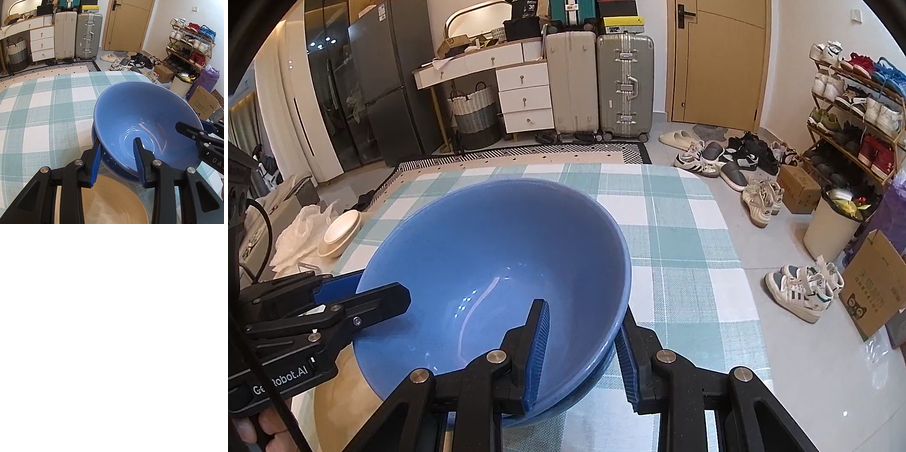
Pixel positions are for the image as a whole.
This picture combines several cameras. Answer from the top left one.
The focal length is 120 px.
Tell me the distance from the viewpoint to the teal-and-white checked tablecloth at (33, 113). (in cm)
33.5 centimetres
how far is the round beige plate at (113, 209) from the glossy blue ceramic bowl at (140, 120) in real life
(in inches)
8.0 inches
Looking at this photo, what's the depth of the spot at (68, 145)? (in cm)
28.7 centimetres
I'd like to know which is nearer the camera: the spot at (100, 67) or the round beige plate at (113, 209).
the round beige plate at (113, 209)
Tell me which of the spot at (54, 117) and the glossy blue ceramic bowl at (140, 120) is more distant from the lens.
the spot at (54, 117)
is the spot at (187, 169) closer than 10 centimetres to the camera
yes
